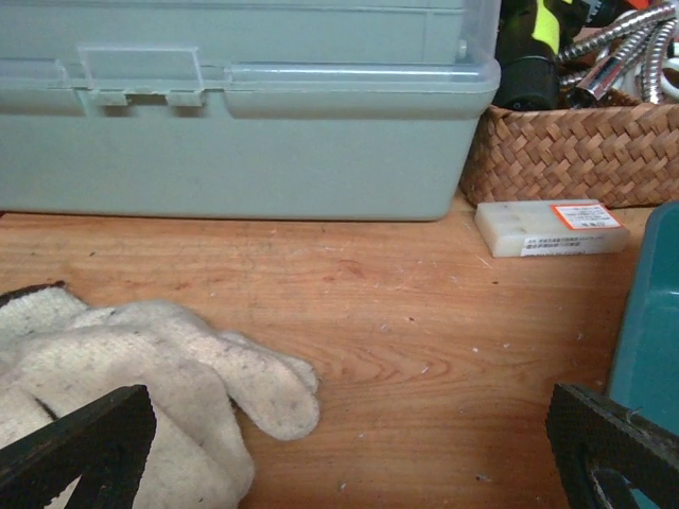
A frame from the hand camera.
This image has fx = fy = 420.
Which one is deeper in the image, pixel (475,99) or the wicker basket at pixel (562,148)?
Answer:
wicker basket at pixel (562,148)
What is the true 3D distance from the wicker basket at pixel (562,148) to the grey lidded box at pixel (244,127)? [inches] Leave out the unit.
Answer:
8.9
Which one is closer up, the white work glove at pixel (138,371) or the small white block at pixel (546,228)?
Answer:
white work glove
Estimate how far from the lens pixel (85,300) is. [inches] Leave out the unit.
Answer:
10.3
